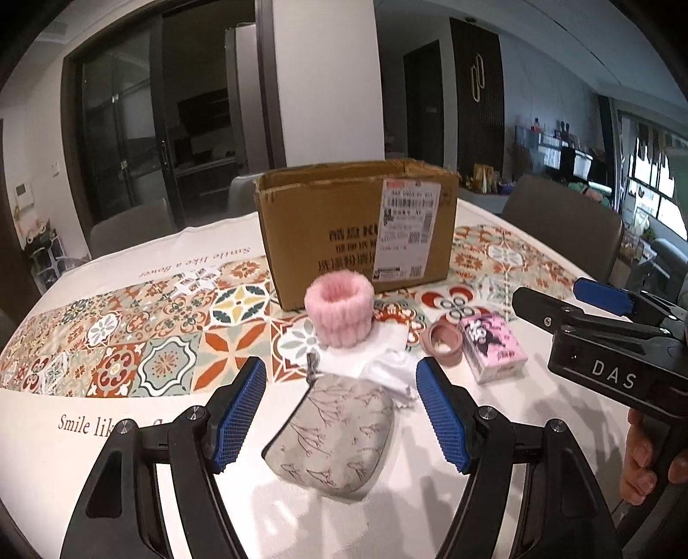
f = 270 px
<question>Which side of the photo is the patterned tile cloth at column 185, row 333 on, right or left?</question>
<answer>left</answer>
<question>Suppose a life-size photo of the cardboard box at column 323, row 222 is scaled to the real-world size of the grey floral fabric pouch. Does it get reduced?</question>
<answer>yes</answer>
